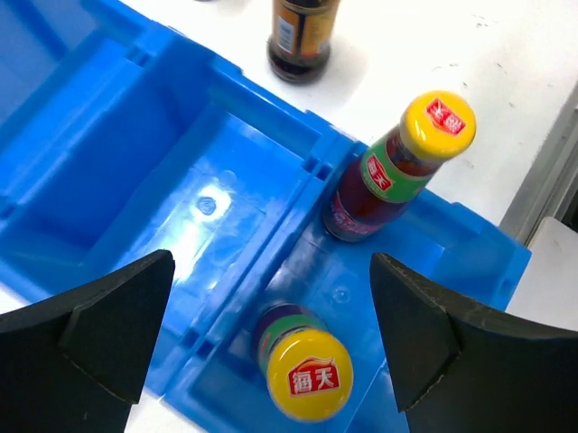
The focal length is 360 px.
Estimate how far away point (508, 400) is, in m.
0.060
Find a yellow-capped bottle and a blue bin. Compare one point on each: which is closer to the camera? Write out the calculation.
Yellow-capped bottle: at (380, 184), depth ≈ 20.6 cm
Blue bin: at (141, 146), depth ≈ 30.1 cm
Depths: 20.6 < 30.1
Closer to the camera: yellow-capped bottle
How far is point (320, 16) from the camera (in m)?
0.291
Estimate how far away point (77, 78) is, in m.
0.363
